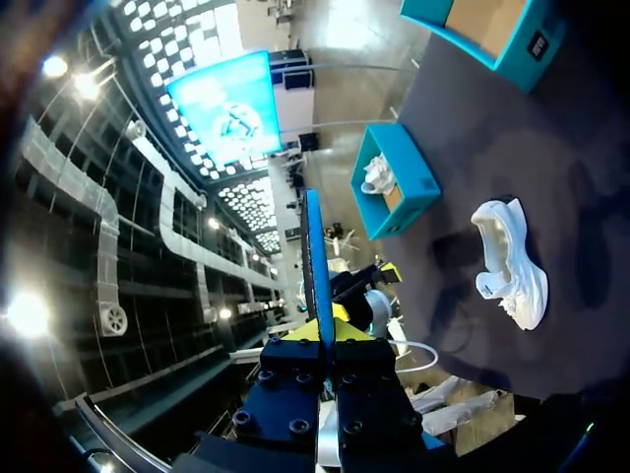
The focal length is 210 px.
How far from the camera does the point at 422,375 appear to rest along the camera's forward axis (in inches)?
88.15

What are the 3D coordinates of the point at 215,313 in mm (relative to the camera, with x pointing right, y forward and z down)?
(-3735, 5799, 2346)

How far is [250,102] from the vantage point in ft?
3.606

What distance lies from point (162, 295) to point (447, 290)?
5.982 m

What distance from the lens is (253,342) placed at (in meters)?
6.754

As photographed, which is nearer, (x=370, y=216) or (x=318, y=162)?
(x=370, y=216)

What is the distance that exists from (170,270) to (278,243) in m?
4.107

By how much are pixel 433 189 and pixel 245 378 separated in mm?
7503

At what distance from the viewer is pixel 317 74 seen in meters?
3.750

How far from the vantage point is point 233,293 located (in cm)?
715.5

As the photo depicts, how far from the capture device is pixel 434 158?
531 mm

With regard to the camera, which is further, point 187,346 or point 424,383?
point 187,346

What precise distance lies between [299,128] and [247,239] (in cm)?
677.3

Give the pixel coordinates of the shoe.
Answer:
[511,261]

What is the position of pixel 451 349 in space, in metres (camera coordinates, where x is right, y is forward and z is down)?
(0.457, 0.600, 0.398)

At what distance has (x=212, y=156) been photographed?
4.828 ft

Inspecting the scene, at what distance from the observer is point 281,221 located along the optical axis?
7279 millimetres

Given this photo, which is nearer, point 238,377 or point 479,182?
point 479,182
